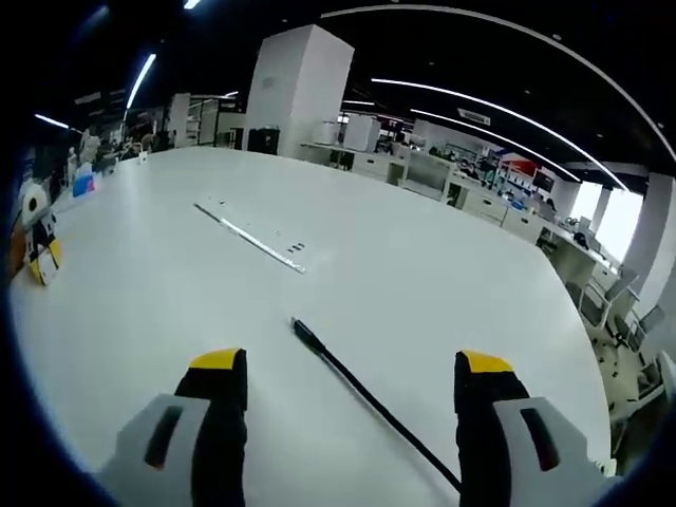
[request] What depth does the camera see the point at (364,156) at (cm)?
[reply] 209.4
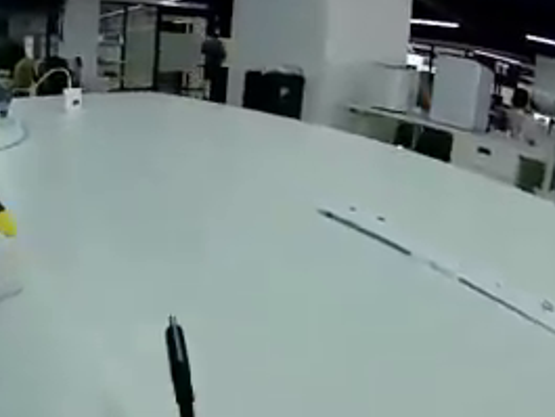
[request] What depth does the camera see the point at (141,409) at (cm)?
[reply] 17.3
